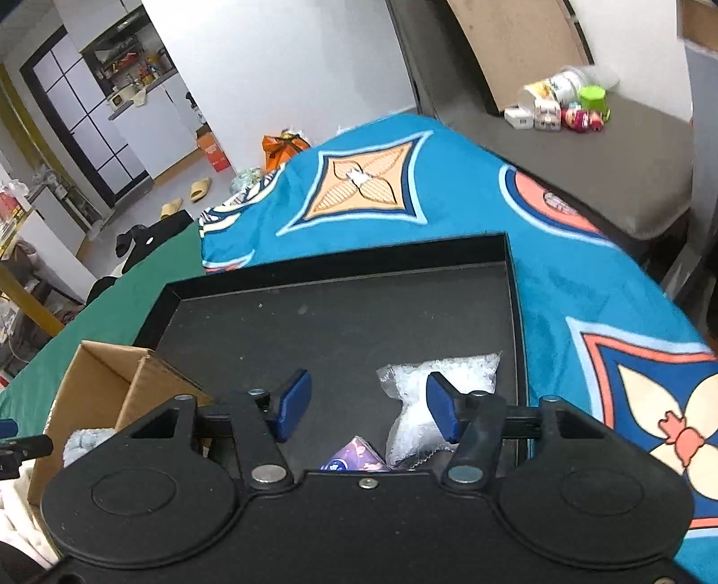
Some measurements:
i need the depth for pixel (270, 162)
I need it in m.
~1.24 m
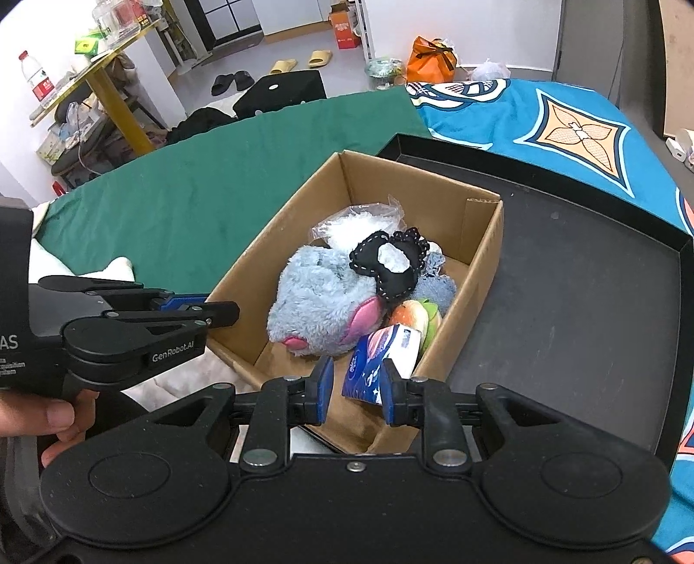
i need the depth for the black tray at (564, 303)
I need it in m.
~0.26 m
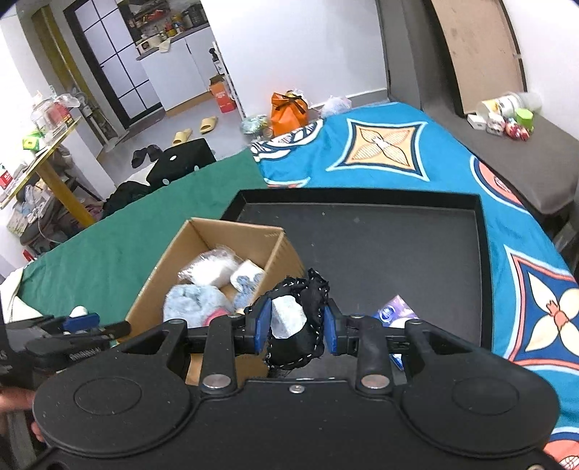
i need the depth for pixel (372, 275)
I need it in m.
~0.34 m
